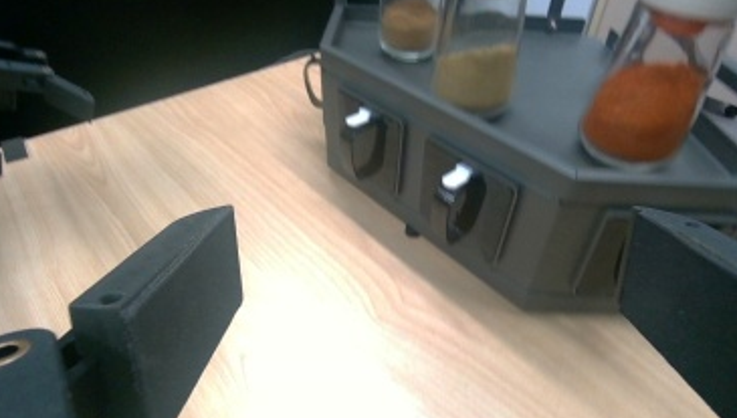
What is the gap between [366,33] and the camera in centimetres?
46.2

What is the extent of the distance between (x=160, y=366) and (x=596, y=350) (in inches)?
12.85

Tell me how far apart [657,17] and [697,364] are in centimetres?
21.9

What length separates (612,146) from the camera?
0.269m

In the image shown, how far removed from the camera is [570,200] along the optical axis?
25.4 centimetres

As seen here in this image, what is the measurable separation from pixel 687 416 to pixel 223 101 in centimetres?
59.5

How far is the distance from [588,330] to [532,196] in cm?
13.2

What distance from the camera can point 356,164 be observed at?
1.285ft

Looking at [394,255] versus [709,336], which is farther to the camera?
[394,255]

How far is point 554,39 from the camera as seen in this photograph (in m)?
0.469

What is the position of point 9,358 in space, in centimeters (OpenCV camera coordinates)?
(-4.7, 1.9, 6.0)

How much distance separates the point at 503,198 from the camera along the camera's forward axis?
28.9 cm

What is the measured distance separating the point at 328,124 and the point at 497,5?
0.217 m

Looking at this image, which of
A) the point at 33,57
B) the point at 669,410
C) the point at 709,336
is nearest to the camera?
the point at 709,336

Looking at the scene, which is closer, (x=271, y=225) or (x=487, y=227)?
(x=487, y=227)

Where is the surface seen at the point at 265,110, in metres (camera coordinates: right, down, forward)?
(-0.138, -0.133, 0.594)

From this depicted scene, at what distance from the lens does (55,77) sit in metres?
0.372

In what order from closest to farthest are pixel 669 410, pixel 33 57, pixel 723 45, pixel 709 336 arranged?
1. pixel 709 336
2. pixel 723 45
3. pixel 669 410
4. pixel 33 57

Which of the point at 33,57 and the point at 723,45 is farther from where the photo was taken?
the point at 33,57

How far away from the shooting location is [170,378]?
7.3cm

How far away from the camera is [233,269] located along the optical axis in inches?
3.78

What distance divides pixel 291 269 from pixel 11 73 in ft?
0.883

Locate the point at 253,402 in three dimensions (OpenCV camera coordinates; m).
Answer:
(-0.073, 0.124, 0.288)
